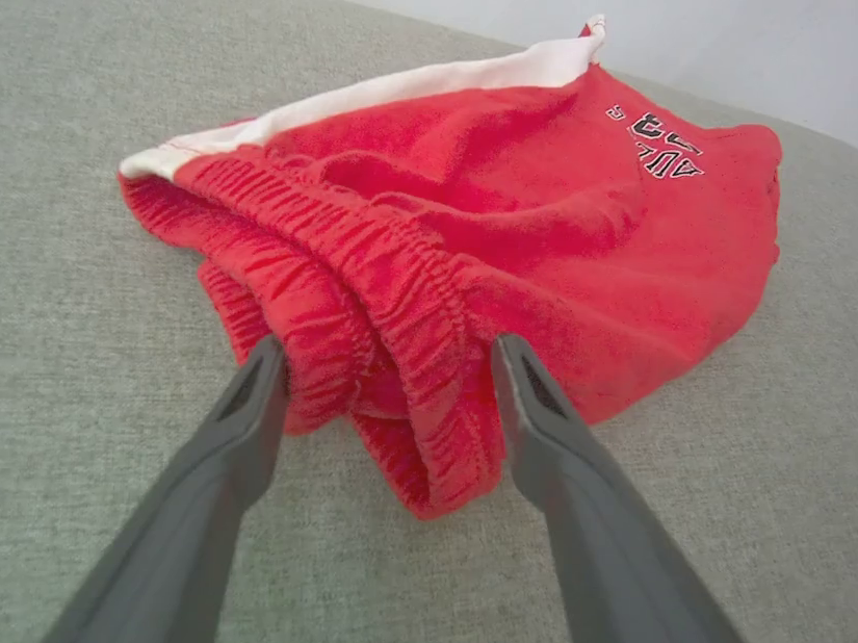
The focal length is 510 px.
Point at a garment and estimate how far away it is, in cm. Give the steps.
Location: (573, 238)
Opposite edges: (394, 74), (601, 419)
Size in pixels = √((601 - 394)² + (419 - 74)²) = 402 px
Actual size ≈ 14.4 cm
Depth = focal length × actual size / size in pixels = 510 × 14.4 / 402 = 18.3 cm
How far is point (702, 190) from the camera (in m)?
0.249
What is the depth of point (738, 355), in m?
0.212
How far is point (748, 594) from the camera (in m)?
0.154
